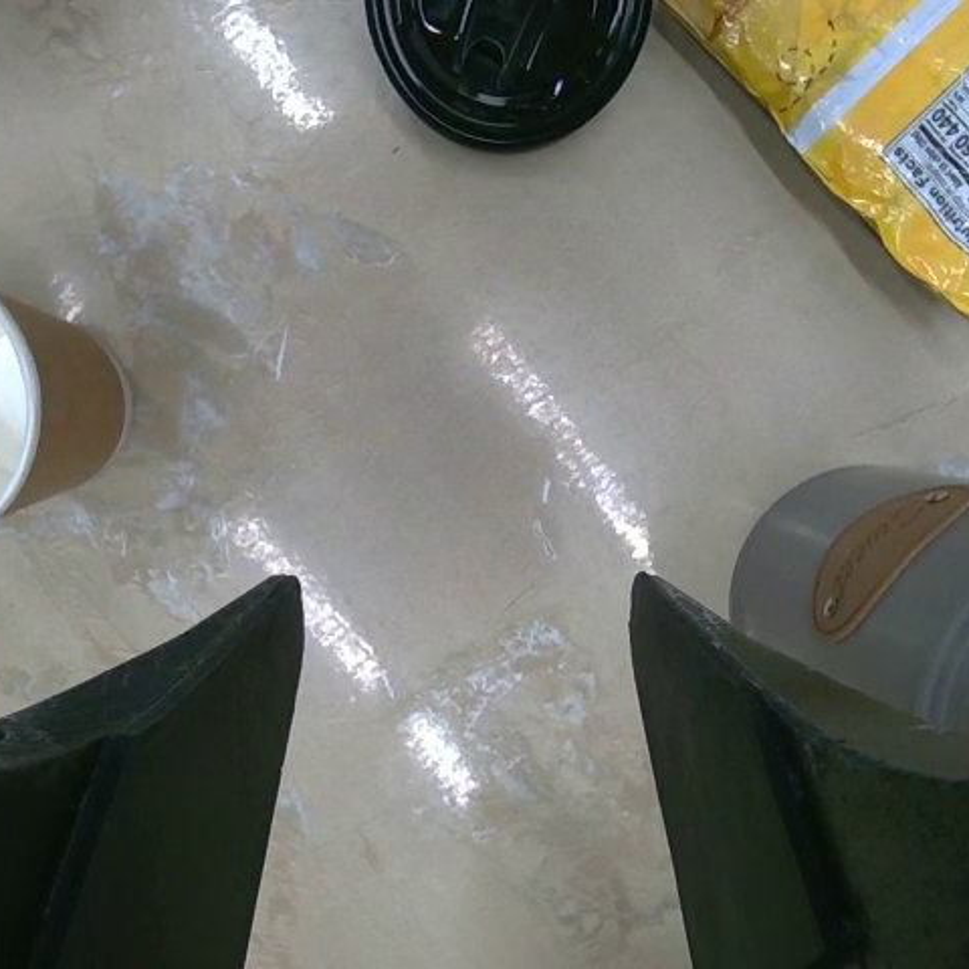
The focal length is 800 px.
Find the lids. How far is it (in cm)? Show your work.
Position in the image: (507, 61)
Opposite edges: (386, 75), (626, 75)
Apparent size = 626 - 386 = 240 px
Physical size ≈ 8.0 cm
Depth = focal length × physical size / apparent size = 800 × 8.0 / 240 = 26.7 cm
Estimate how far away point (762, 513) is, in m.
0.309
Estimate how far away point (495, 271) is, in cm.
30.0
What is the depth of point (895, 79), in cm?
26.7
